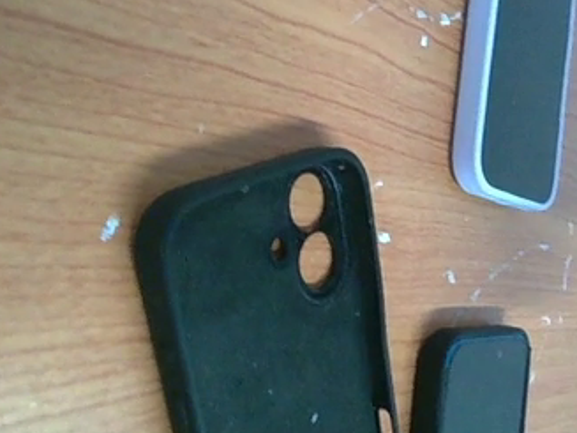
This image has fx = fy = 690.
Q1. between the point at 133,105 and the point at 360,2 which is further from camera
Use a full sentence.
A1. Comparing the point at 360,2 and the point at 133,105, the more distant object is the point at 360,2.

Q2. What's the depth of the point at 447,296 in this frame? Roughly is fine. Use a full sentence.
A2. The range from the camera to the point at 447,296 is 26 centimeters.

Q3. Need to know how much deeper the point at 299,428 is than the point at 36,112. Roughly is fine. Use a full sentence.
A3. The difference in camera distance, the point at 299,428 minus the point at 36,112, is 5 centimeters.

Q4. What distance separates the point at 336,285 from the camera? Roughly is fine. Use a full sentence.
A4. The distance from the camera to the point at 336,285 is 21 centimeters.

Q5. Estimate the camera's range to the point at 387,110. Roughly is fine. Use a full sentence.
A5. The range from the camera to the point at 387,110 is 23 centimeters.

